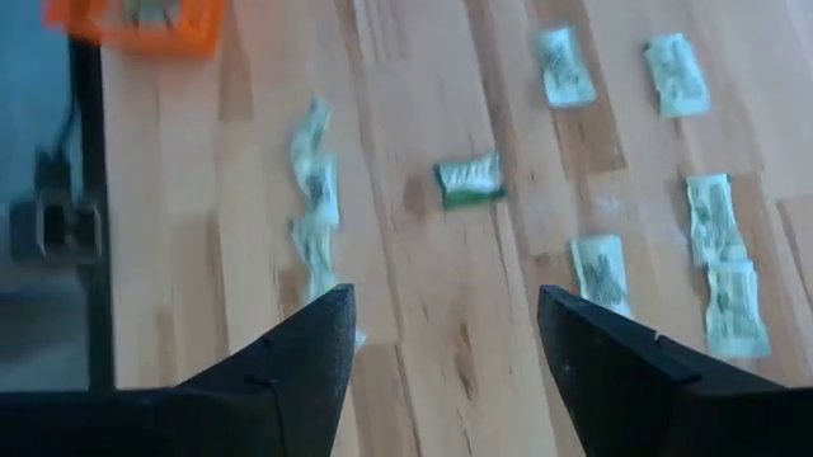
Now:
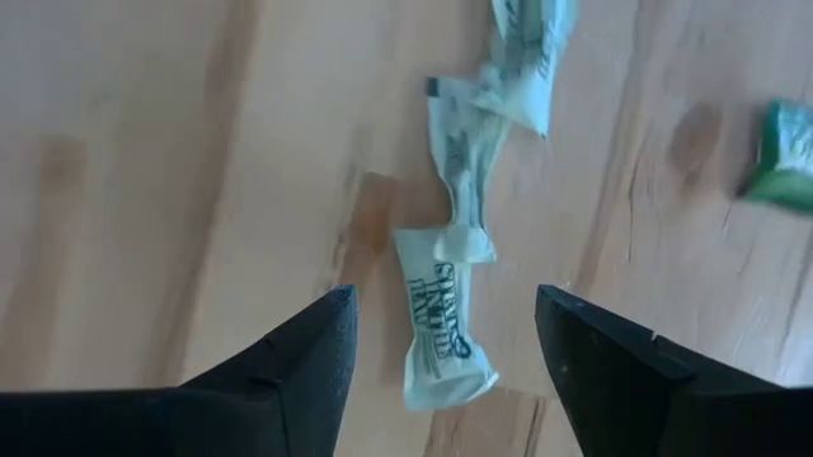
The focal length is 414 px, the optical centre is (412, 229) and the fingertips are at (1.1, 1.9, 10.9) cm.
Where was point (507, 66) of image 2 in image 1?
[313, 206]
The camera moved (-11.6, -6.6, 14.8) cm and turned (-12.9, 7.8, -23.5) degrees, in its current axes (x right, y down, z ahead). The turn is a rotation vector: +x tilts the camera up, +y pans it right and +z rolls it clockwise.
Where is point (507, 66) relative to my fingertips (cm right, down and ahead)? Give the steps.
Same point in image 1: (313, 206)
Lens distortion: small
With the camera's turn undone = (313, 206) rotated by (12.9, -7.8, 23.5) degrees = (285, 55)
Disparity in x = 285 - 507 = -222 px
Pixels from centre = 285 - 412 = -127 px
Depth = (focal length * move right - pixels from centre * move ahead) / disparity = (414 * (-11.6) - (-127) * 14.8) / (-222) = (-4802.4 - (-1879.6)) / (-222) = -2922.8 / (-222) = 13.2 cm
Right of the camera = (x - centre x) * depth / focal length = (507 - 412) * 13.2 / 414 = 3.0 cm
Down from the camera = (y - centre y) * depth / focal length = (66 - 229) * 13.2 / 414 = -5.2 cm
Offset = (right, down, depth) - fingertips = (3.0, -5.2, 13.2) - (1.1, 1.9, 10.9) = (1.9, -7.1, 2.3) cm
Between the fingers? no
